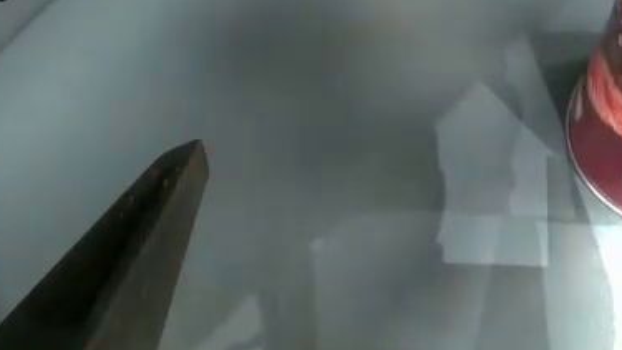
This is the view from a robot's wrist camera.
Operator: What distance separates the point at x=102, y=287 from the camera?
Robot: approx. 8.6 centimeters
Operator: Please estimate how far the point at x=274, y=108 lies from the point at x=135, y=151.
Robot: approx. 5.4 centimeters
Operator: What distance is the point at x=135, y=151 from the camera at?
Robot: approx. 20.9 centimeters
